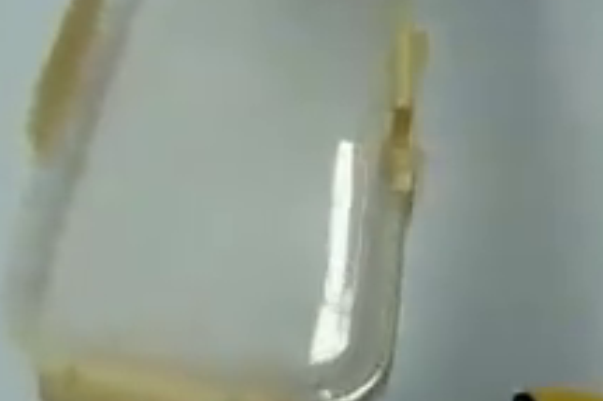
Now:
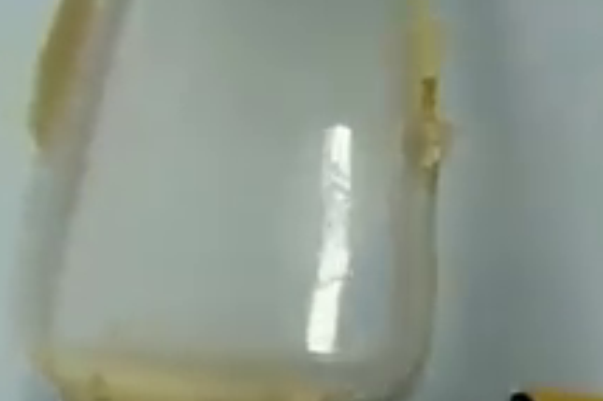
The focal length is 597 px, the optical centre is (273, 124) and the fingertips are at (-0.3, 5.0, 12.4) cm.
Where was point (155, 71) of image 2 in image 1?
[156, 90]
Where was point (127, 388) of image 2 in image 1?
[101, 383]
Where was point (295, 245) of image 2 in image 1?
[277, 257]
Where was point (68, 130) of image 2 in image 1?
[67, 134]
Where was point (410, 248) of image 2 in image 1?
[380, 266]
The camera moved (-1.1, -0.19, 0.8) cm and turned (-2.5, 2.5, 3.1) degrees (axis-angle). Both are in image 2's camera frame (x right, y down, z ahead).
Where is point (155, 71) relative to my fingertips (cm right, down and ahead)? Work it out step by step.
Match in image 1: (156, 90)
Lens distortion: small
Without the rotation = (156, 90) rotated by (2.5, -2.5, -3.1) degrees = (126, 71)
Shift in x = 126 - 155 = -29 px
Pixels from centre = 126 - 273 = -147 px
Depth = (focal length * move right - pixels from centre * move ahead) / shift = (597 * (-1.1) - (-147) * 0.8) / (-29) = (-656.7 - (-117.6)) / (-29) = -539.1 / (-29) = 18.6 cm
Right of the camera = (x - centre x) * depth / focal length = (155 - 273) * 18.6 / 597 = -3.7 cm
Down from the camera = (y - centre y) * depth / focal length = (71 - 124) * 18.6 / 597 = -1.7 cm
From the fingertips = (right, down, depth) - fingertips = (-3.7, -1.7, 18.6) - (-0.3, 5.0, 12.4) = (-3.4, -6.7, 6.2) cm
Would closing now pinch that exact spot? no
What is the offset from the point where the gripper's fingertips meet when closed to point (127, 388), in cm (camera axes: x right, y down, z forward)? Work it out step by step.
Match in image 1: (101, 383)
Lens distortion: noticeable, but triangulation still works here
Without the rotation = (101, 383) rotated by (2.5, -2.5, -3.1) degrees = (89, 365)
Shift in x = 89 - 127 = -38 px
Pixels from centre = 89 - 273 = -184 px
Depth = (focal length * move right - pixels from centre * move ahead) / shift = (597 * (-1.1) - (-184) * 0.8) / (-38) = (-656.7 - (-147.2)) / (-38) = -509.5 / (-38) = 13.4 cm
Right of the camera: about -3.6 cm
Down from the camera: about 6.5 cm
From the fingertips = (right, down, depth) - fingertips = (-3.6, 6.5, 13.4) - (-0.3, 5.0, 12.4) = (-3.3, 1.5, 1.0) cm
Would closing now pinch that exact spot? maybe
